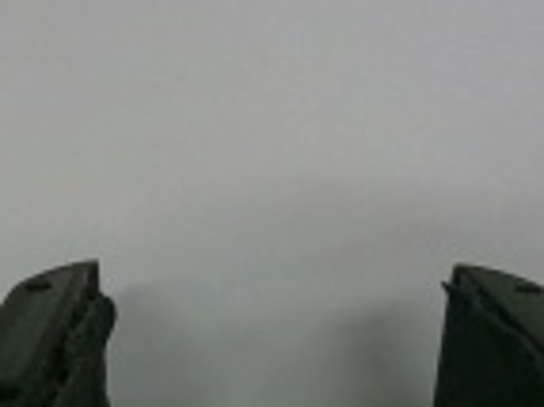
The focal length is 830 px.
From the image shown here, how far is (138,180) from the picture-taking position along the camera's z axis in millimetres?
140

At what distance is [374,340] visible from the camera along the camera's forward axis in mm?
122

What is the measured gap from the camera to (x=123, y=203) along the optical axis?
138 millimetres

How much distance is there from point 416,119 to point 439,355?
4.7 centimetres

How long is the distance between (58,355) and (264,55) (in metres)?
0.087

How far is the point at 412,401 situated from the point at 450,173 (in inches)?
1.58

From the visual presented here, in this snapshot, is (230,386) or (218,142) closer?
(230,386)

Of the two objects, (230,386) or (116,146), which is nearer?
(230,386)

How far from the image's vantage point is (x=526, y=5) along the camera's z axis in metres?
0.158

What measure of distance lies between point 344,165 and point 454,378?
52 mm

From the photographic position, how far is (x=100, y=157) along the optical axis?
5.63 inches

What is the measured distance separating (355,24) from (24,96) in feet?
0.204

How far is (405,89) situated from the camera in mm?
148

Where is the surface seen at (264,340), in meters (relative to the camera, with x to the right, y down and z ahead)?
(-0.001, 0.021, 0.122)

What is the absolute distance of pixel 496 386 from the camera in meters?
0.086

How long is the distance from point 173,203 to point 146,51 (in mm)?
35

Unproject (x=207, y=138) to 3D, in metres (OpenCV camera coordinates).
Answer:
(-0.011, -0.011, 0.144)

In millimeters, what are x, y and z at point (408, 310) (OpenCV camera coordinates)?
(20, 16, 124)

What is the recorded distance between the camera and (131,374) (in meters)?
0.120

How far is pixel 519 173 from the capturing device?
137 mm
